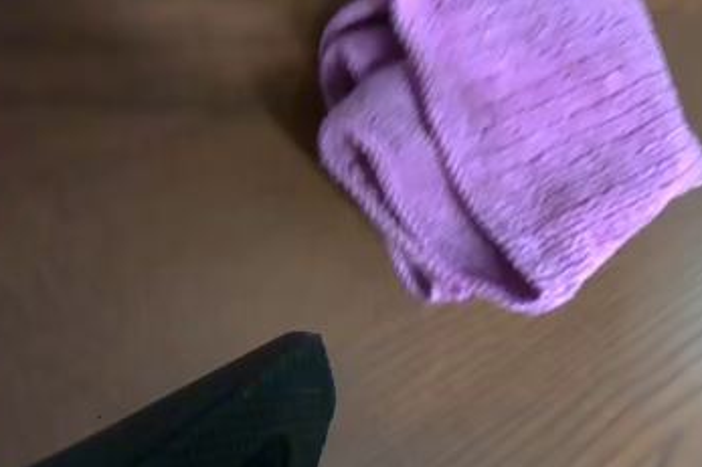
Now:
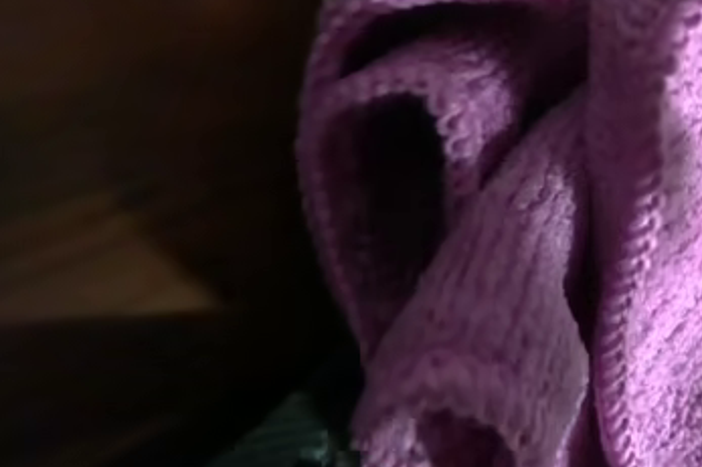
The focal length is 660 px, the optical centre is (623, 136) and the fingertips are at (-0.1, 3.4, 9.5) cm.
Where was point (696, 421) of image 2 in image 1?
[550, 202]
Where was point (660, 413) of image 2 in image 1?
[521, 194]
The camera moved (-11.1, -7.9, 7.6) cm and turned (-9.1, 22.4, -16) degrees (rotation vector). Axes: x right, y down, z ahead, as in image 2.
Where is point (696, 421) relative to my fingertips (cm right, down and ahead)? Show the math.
Match in image 1: (550, 202)
Lens distortion: small
Without the rotation = (550, 202) rotated by (9.1, -22.4, 16) degrees = (262, 33)
Parallax in x = 262 − 696 = -434 px
Pixels from centre = 262 − 623 = -361 px
Depth = (focal length × move right − pixels from centre × move ahead) / parallax = (660 × (-11.1) − (-361) × 7.6) / (-434) = (-7326 − (-2743.6)) / (-434) = -4582.4 / (-434) = 10.6 cm
Right of the camera = (x − centre x) × depth / focal length = (696 − 623) × 10.6 / 660 = 1.2 cm
Down from the camera = (y − centre y) × depth / focal length = (421 − 136) × 10.6 / 660 = 4.6 cm
Offset = (right, down, depth) − fingertips = (1.2, 4.6, 10.6) − (-0.1, 3.4, 9.5) = (1.3, 1.2, 1.1) cm
Between the fingers? maybe
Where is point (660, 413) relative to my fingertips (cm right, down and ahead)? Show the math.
Match in image 1: (521, 194)
Lens distortion: small
Without the rotation = (521, 194) rotated by (9.1, -22.4, 16) degrees = (227, 14)
Parallax in x = 227 − 660 = -433 px
Pixels from centre = 227 − 623 = -396 px
Depth = (focal length × move right − pixels from centre × move ahead) / parallax = (660 × (-11.1) − (-396) × 7.6) / (-433) = (-7326 − (-3009.6)) / (-433) = -4316.4 / (-433) = 10.0 cm
Right of the camera = (x − centre x) × depth / focal length = (660 − 623) × 10.0 / 660 = 0.6 cm
Down from the camera = (y − centre y) × depth / focal length = (413 − 136) × 10.0 / 660 = 4.2 cm
Offset = (right, down, depth) − fingertips = (0.6, 4.2, 10.0) − (-0.1, 3.4, 9.5) = (0.7, 0.8, 0.5) cm
Between the fingers? yes
